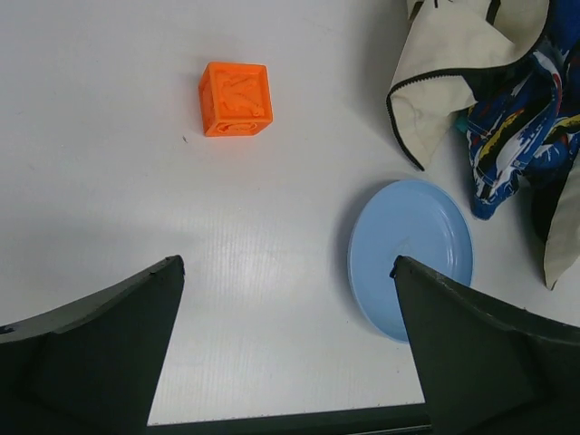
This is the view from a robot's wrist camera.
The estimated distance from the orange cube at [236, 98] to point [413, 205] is 25.4 cm.
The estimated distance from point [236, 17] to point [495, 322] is 38.5 cm.
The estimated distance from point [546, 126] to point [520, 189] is 17.4 cm.
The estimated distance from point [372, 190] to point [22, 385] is 40.0 cm.
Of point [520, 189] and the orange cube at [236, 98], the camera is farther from point [520, 189].
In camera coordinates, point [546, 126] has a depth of 39.5 cm.
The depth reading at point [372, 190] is 42.8 cm.
